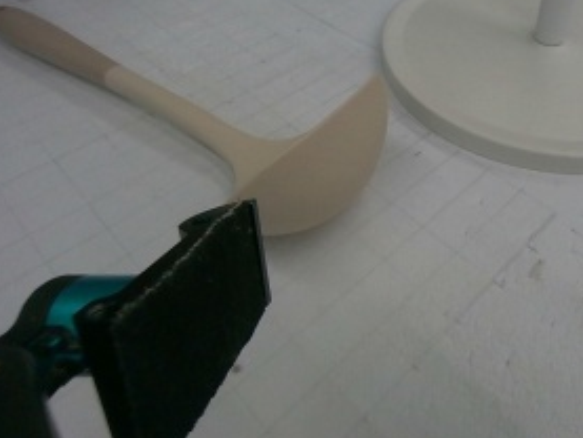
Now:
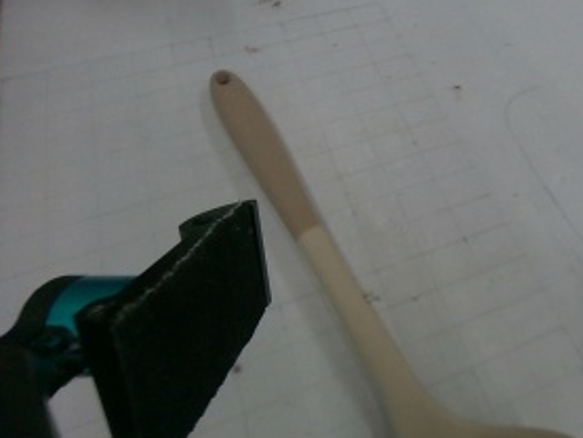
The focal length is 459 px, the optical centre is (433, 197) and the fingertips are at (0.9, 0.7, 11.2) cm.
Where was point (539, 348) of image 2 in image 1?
[339, 99]
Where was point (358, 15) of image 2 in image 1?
out of view
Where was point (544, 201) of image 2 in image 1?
[322, 28]
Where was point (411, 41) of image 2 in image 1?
out of view
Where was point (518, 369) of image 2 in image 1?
[326, 114]
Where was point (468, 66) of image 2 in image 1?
out of view
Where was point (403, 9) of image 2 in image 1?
out of view
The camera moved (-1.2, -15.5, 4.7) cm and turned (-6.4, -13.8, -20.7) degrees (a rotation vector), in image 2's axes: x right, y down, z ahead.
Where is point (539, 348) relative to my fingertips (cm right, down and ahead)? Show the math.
In image 1: (339, 99)
Lens distortion: small
Corrected for the turn = (339, 99) rotated by (6.4, 13.8, 20.7) degrees = (498, 38)
Shift in y = 38 - 348 = -310 px
Pixels from centre = 38 - 197 = -159 px
Depth = (focal length * move down - pixels from centre * move ahead) / shift = (459 * (-15.5) - (-159) * 4.7) / (-310) = (-7114.5 - (-747.3)) / (-310) = -6367.2 / (-310) = 20.5 cm
Right of the camera = (x - centre x) * depth / focal length = (539 - 433) * 20.5 / 459 = 4.7 cm
Down from the camera = (y - centre y) * depth / focal length = (348 - 197) * 20.5 / 459 = 6.7 cm
Offset = (right, down, depth) - fingertips = (4.7, 6.7, 20.5) - (0.9, 0.7, 11.2) = (3.8, 6.0, 9.3) cm
Between the fingers? no
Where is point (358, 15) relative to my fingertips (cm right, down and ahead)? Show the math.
In image 1: out of view, so can't triangulate
Depth ~ 32.4 cm
Right of the camera = (x - centre x) * depth / focal length = (358 - 433) * 32.4 / 459 = -5.3 cm
Down from the camera = (y - centre y) * depth / focal length = (15 - 197) * 32.4 / 459 = -12.8 cm
Offset = (right, down, depth) - fingertips = (-5.3, -12.8, 32.4) - (0.9, 0.7, 11.2) = (-6.2, -13.5, 21.2) cm
Between the fingers? no
